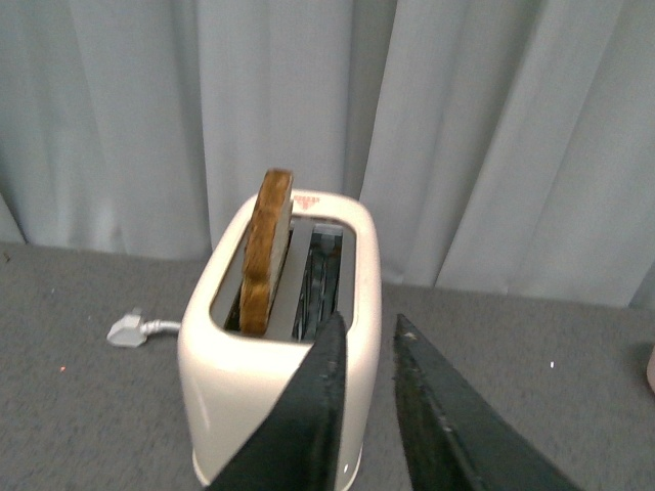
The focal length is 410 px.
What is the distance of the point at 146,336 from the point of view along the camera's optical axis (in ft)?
1.42

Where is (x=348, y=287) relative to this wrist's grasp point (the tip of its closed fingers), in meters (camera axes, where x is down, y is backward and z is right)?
(0.006, -0.176, 0.004)

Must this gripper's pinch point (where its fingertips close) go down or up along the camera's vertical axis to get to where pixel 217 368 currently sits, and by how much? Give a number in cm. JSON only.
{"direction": "down", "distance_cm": 4.6}

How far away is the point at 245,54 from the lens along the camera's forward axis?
16.25 inches

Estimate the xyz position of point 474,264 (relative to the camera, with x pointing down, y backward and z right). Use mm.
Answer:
(16, -521, 188)

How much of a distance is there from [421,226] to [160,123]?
1.086ft

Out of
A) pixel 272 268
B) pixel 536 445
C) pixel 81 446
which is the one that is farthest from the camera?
pixel 536 445

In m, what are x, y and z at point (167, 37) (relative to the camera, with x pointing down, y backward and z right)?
(-0.221, -0.417, -0.165)

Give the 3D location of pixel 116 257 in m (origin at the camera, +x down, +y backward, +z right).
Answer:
(0.008, -0.563, -0.292)

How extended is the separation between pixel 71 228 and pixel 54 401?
27.5 centimetres

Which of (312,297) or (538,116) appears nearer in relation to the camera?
(312,297)

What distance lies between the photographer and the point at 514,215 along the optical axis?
47.5cm

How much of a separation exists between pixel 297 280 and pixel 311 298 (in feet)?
0.08

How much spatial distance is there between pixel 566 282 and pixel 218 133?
478mm

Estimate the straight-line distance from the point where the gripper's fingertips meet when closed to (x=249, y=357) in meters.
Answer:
0.14

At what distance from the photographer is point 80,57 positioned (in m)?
0.43

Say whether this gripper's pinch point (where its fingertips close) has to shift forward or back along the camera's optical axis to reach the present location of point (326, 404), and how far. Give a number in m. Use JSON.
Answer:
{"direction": "back", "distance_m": 0.033}

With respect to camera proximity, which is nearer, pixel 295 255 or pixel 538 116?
pixel 295 255

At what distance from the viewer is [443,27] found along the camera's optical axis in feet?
1.25

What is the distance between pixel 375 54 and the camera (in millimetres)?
415

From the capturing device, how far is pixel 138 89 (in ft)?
1.44

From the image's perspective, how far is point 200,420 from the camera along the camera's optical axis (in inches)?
10.25

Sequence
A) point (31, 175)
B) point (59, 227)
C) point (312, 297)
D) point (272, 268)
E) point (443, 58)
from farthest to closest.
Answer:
point (59, 227), point (31, 175), point (443, 58), point (312, 297), point (272, 268)

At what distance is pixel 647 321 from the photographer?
0.52 metres

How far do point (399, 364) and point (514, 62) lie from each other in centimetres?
41.2

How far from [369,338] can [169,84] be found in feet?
1.19

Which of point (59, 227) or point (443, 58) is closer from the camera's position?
point (443, 58)
